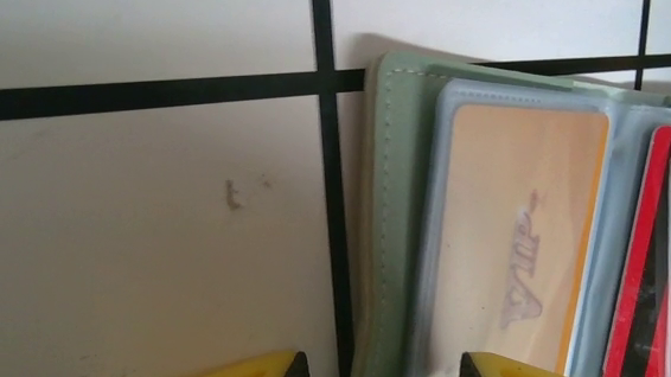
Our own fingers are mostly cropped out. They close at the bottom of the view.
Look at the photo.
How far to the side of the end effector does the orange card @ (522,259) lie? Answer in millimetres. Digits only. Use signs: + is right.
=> 33
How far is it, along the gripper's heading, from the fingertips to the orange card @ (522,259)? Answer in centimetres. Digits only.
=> 2.6
